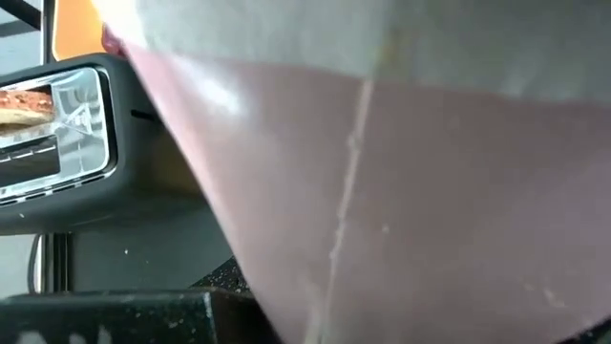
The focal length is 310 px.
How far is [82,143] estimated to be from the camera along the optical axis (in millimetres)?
254

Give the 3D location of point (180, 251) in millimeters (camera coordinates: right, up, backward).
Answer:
(-175, -105, -423)

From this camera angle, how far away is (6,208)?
0.853 feet

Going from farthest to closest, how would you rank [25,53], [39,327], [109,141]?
[25,53] → [109,141] → [39,327]

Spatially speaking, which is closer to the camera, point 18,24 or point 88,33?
point 88,33

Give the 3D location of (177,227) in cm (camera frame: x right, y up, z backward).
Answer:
(-18.2, -7.3, -42.7)

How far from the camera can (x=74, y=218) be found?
0.298 metres

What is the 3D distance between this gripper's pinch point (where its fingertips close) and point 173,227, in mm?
378

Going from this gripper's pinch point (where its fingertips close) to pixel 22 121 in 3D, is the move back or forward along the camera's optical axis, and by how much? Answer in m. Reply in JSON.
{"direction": "forward", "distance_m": 0.150}

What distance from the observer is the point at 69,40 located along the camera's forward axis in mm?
384

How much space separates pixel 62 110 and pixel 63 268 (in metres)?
0.300

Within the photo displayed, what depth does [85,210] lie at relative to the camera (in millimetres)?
276

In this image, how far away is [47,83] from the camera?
26.4 centimetres

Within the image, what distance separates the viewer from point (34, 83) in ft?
0.872

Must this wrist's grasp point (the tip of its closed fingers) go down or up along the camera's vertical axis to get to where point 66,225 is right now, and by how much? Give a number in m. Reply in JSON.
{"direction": "down", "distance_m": 0.037}

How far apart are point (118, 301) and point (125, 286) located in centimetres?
48.0

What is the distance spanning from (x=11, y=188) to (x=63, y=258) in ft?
0.787

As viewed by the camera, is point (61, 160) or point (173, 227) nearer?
point (61, 160)

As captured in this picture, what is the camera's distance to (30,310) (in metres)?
0.036

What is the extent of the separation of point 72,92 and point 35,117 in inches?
1.47

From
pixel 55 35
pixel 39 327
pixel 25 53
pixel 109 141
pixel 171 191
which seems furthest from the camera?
pixel 25 53

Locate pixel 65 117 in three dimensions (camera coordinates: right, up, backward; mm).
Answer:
(-205, 49, -258)

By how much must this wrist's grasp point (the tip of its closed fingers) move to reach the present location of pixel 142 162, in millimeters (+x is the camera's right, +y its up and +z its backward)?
(-153, 30, -156)

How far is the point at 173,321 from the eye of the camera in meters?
0.036

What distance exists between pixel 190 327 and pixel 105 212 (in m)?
0.329

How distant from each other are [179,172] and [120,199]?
6.2 cm

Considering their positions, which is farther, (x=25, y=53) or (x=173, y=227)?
(x=25, y=53)
